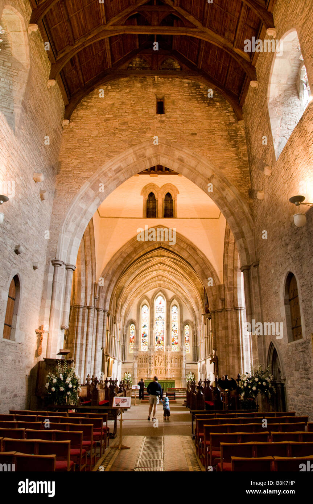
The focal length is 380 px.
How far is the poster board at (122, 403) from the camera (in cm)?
764.8
